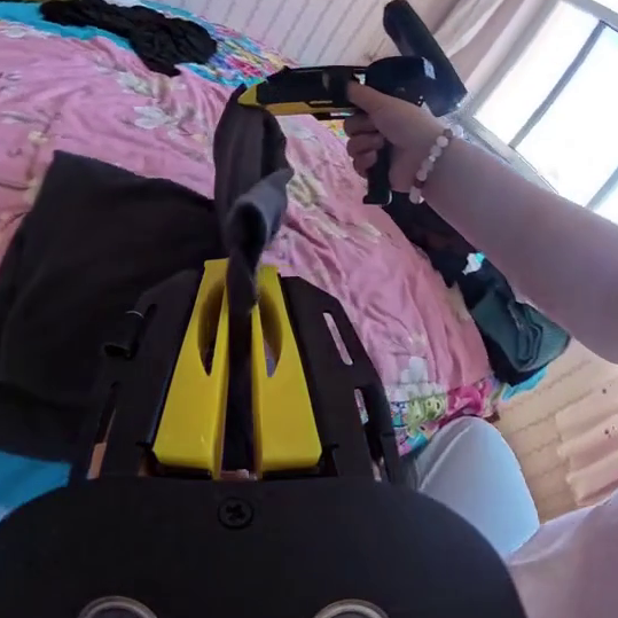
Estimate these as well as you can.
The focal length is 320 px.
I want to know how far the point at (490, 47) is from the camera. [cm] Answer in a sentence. The camera's distance to the point at (490, 47) comes out to 147.8 cm.
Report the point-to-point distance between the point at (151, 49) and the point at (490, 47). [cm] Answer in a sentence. The straight-line distance between the point at (151, 49) and the point at (490, 47) is 209.0 cm.
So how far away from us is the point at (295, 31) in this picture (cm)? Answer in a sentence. Seen from the camera, the point at (295, 31) lies at a depth of 149.9 cm.
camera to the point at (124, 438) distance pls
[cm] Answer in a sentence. Measured from the camera, the point at (124, 438) is 6.0 cm away.
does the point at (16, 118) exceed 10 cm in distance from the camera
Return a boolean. true
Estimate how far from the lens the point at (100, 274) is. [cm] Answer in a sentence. The range from the camera to the point at (100, 274) is 23.1 cm.
